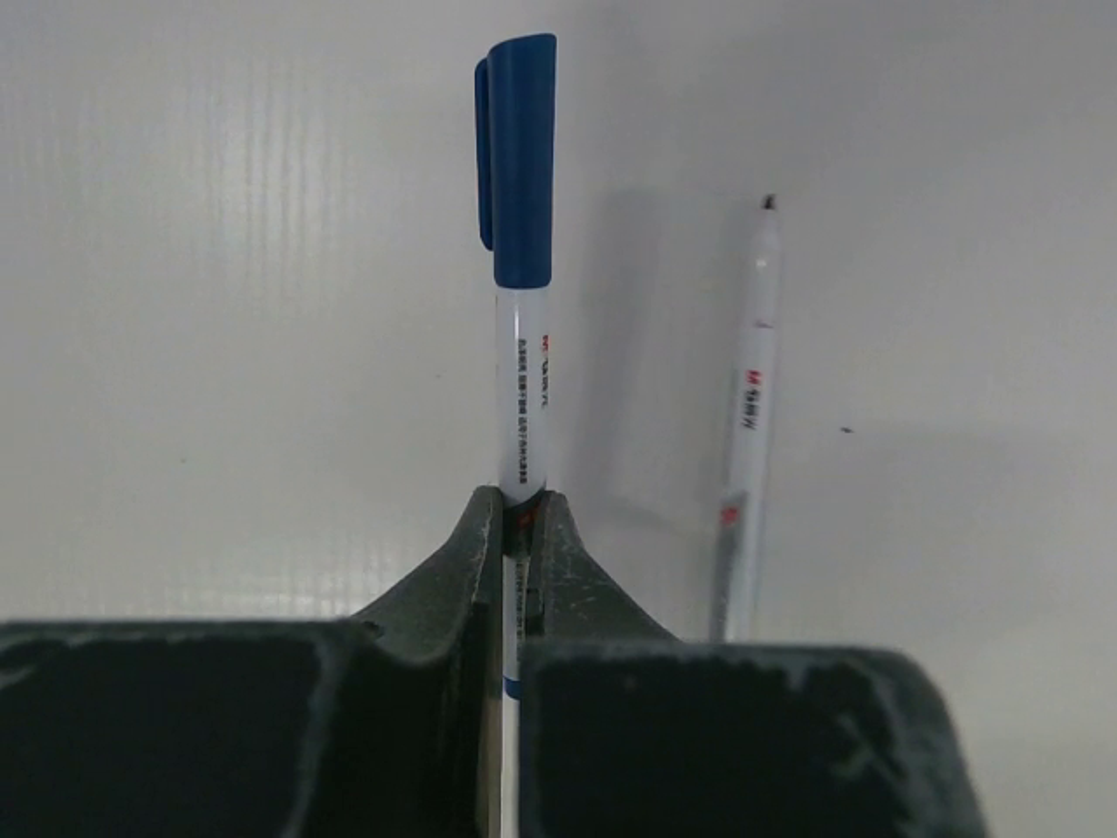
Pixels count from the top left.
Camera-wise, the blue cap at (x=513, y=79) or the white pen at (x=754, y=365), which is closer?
blue cap

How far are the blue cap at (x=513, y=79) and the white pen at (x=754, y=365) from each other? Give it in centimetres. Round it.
10

